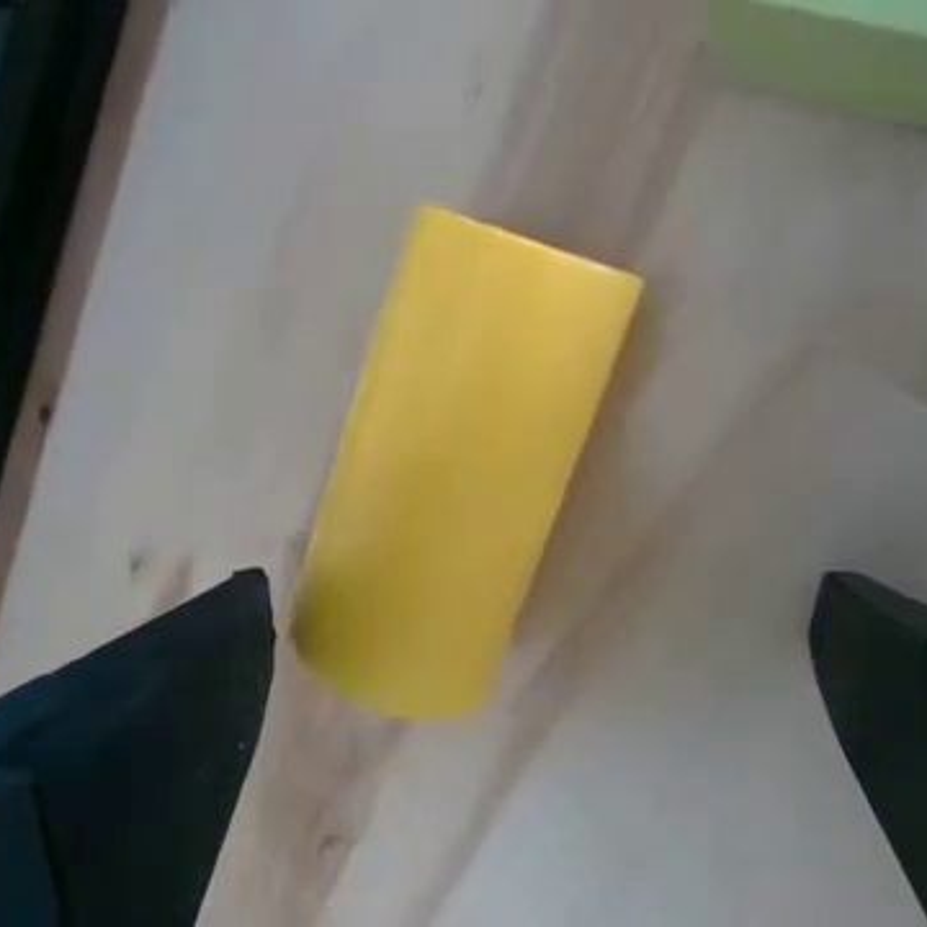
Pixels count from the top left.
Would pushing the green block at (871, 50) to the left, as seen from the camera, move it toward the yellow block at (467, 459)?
yes
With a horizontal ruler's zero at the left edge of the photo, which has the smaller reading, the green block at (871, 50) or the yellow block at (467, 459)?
the yellow block
